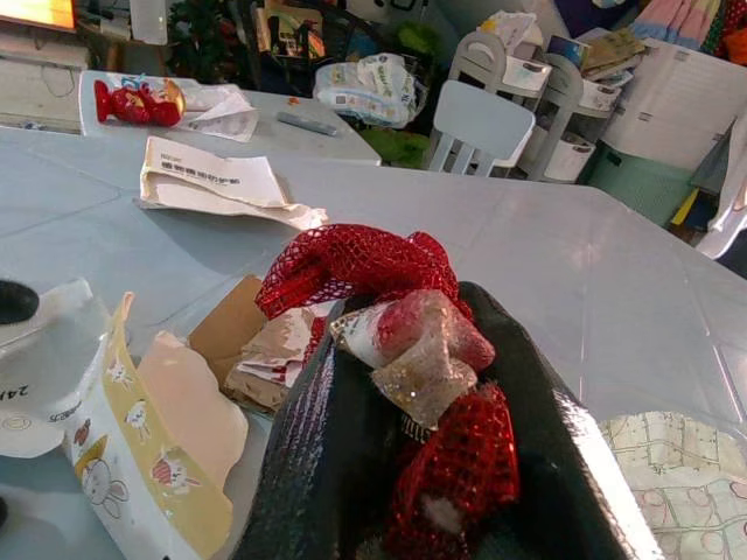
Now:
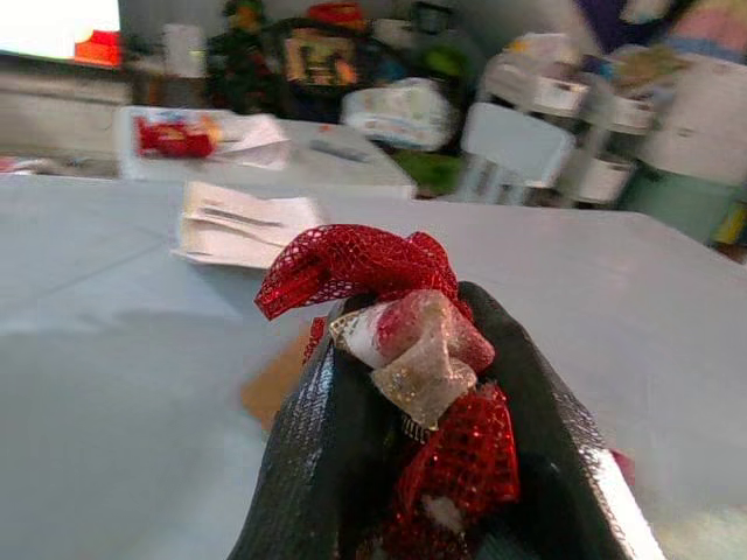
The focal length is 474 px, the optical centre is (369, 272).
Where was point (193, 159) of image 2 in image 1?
[157, 127]
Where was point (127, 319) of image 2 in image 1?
[83, 261]
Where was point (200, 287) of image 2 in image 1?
[156, 235]
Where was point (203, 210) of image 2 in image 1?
[161, 164]
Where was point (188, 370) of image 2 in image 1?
[143, 308]
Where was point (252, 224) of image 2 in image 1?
[212, 180]
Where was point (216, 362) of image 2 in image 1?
[171, 301]
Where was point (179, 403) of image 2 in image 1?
[133, 335]
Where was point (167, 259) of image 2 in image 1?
[124, 209]
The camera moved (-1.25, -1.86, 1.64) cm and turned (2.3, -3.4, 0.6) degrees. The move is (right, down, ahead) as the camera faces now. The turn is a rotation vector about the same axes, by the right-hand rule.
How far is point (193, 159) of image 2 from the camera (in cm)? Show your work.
Same point in image 1: (157, 127)
Lens distortion: small
Corrected for the turn = (157, 127) rotated by (-2.3, 3.4, -0.6) degrees = (191, 153)
Disparity in y = 153 − 159 = -6 px, too small to triangulate
Depth by eye ≈ 110.8 cm
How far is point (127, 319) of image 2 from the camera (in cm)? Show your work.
Same point in image 1: (83, 261)
Lens distortion: small
Corrected for the turn = (83, 261) rotated by (-2.3, 3.4, -0.6) degrees = (120, 283)
Disparity in y = 283 − 319 = -36 px
Pixels from centre = 283 − 272 = 11 px
Depth = (focal length × move down − pixels from centre × move ahead) / disparity = (474 × (-1.86) − 11 × 1.64) / (-36) = (-881.64 − 18.04) / (-36) = -899.68 / (-36) = 25.0 cm
